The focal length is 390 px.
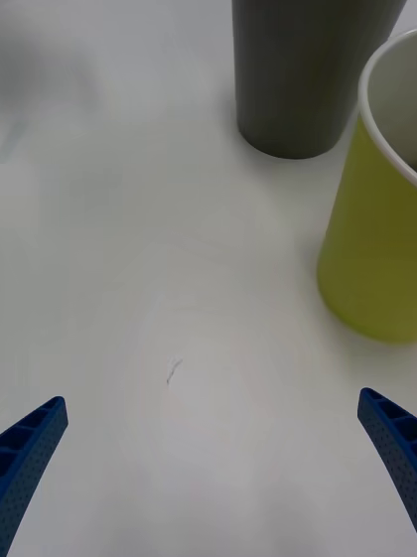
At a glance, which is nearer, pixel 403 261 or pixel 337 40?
pixel 403 261

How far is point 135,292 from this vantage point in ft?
1.392

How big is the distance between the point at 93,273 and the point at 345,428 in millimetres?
303

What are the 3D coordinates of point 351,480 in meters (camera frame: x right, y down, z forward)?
(0.130, 0.182, 0.342)

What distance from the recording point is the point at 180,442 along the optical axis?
0.350 m

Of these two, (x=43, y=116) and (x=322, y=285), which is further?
(x=43, y=116)

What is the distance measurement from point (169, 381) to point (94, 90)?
460 mm

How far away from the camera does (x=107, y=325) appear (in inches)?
15.80

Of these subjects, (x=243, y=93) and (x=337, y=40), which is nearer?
(x=337, y=40)

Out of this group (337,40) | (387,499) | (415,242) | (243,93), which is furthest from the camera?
(243,93)

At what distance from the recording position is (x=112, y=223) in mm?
469

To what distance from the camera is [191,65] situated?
2.122 ft

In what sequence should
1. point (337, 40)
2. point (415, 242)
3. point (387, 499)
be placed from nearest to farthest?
point (415, 242)
point (387, 499)
point (337, 40)

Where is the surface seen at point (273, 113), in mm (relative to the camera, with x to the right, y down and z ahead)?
(79, -201, 483)

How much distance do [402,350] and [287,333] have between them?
4.77 inches

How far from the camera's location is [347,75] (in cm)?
42.4

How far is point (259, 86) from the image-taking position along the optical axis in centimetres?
46.4

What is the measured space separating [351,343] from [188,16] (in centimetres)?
66.0

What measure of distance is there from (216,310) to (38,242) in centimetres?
21.7

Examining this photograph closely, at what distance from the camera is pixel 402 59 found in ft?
1.005

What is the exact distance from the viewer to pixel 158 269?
441 millimetres

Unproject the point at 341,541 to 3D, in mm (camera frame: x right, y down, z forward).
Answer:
(112, 223, 318)

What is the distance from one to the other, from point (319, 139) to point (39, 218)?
363 mm
